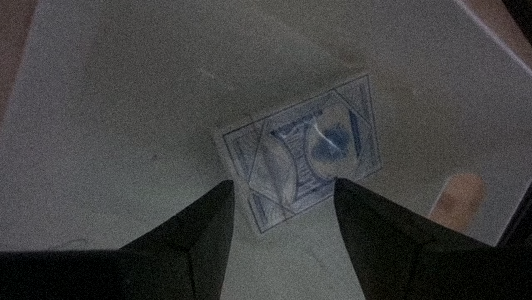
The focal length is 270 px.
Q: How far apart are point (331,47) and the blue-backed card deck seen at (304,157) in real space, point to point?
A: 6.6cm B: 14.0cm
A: A
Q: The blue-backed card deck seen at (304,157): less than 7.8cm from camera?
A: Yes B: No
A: B
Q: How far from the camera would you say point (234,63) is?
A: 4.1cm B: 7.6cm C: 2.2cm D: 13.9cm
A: D
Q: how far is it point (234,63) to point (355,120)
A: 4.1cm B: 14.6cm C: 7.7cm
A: C
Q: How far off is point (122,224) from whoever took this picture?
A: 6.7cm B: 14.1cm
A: B
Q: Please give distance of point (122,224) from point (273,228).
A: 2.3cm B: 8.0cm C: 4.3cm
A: B
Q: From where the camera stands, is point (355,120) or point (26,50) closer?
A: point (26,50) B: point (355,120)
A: A
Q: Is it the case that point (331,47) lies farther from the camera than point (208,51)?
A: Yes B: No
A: A
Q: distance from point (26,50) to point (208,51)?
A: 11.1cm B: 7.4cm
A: B
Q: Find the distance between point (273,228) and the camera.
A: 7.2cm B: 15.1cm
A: B
